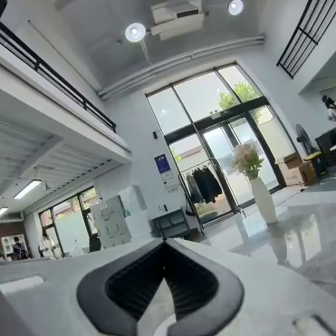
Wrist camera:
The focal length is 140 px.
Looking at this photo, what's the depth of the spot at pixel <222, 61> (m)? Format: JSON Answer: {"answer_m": 4.01}
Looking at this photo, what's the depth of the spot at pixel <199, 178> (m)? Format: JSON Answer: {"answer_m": 3.10}
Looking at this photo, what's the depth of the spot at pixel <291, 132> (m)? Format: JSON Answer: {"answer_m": 3.22}
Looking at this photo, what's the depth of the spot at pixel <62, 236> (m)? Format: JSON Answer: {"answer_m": 4.11}
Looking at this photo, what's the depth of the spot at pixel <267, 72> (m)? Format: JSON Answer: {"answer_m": 3.48}
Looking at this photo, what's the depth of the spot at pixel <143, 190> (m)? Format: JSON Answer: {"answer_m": 3.56}
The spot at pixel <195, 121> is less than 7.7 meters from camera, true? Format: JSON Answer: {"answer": true}
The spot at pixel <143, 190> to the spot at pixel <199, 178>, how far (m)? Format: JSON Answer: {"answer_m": 1.50}
